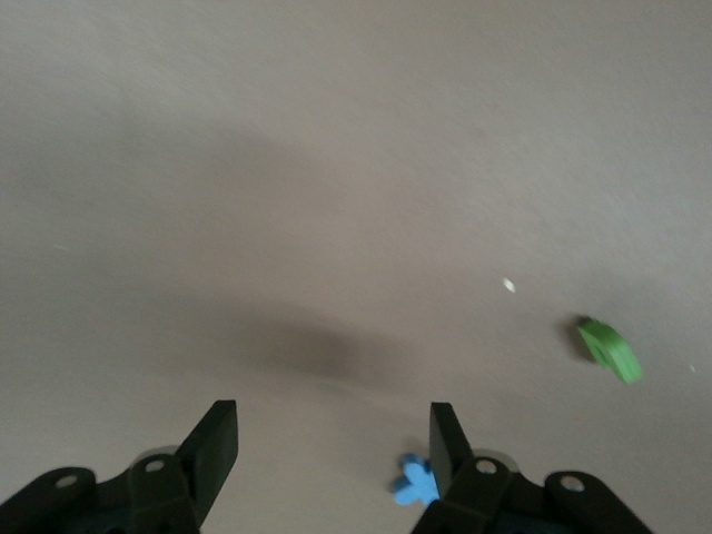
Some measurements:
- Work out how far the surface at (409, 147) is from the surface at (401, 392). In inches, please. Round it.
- ~4 inches.
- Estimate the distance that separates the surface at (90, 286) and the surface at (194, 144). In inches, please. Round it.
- ~3 inches.
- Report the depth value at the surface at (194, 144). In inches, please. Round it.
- ~7 inches.
